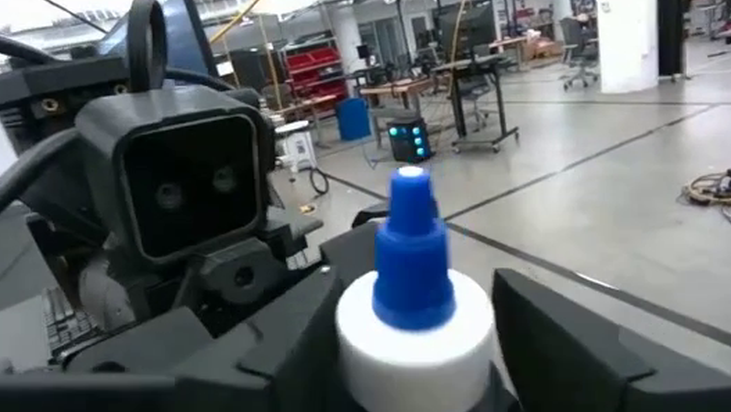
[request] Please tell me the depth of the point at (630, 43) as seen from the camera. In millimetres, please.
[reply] ~5469 mm
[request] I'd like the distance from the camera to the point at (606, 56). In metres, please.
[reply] ~5.605 m
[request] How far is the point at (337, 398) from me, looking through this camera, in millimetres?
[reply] ~90 mm
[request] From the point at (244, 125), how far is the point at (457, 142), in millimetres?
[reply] ~5348 mm
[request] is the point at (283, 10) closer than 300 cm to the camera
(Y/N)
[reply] N
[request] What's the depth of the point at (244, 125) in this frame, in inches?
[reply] ~5.9 in
